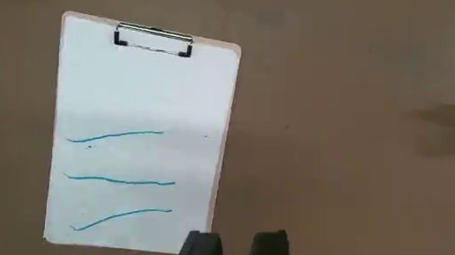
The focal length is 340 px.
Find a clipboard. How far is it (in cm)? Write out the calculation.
Position in the image: (145, 92)
Endpoints: (130, 248), (152, 27)
Size in the image = sqrt((152 - 130)^2 + (248 - 27)^2) = 222 px
Real size ≈ 30.8 cm
Depth = focal length * real size / size in the image = 340 * 30.8 / 222 = 47.2 cm
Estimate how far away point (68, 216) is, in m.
0.462
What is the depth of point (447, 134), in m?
0.544
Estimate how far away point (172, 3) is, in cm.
42.9
